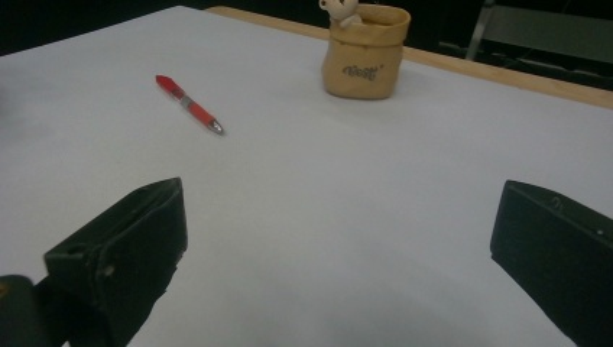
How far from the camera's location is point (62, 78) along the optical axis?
0.382 meters

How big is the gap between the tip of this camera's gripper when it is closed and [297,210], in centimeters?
11.4

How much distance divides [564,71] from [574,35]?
486 millimetres

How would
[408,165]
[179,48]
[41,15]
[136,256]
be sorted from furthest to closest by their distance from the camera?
[41,15], [179,48], [408,165], [136,256]

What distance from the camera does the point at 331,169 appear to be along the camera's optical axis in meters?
0.254

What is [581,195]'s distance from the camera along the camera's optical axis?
0.230 meters

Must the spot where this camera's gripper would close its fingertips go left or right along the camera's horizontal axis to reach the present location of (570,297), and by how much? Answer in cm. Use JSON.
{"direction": "right", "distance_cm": 4.9}

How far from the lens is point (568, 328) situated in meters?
0.068

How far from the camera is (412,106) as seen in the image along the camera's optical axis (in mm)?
324

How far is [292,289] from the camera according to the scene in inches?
7.09

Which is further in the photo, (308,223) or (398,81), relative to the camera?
(398,81)

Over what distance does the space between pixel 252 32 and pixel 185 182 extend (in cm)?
33.7

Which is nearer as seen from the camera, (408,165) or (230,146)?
(408,165)

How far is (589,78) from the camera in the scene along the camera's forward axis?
165.2cm

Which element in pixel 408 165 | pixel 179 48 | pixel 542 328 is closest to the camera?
pixel 542 328

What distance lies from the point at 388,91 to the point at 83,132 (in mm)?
304

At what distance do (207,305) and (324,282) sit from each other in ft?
0.219

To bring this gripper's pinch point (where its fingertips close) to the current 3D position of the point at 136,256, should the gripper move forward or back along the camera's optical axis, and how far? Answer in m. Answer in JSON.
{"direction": "back", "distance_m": 0.048}

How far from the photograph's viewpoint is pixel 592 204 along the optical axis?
0.735 feet

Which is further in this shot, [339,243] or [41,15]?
[41,15]

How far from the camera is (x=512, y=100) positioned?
33.2 centimetres

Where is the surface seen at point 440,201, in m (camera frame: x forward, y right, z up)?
(0.228, 0.098, -0.021)

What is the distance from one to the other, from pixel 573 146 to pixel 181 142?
34.7cm

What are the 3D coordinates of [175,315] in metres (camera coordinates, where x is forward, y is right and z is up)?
(0.170, -0.071, -0.078)

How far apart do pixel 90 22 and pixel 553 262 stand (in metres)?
0.716

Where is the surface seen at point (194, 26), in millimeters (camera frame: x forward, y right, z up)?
(514, -184, 241)

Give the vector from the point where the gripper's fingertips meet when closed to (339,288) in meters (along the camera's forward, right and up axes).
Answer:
(0.068, 0.010, -0.060)
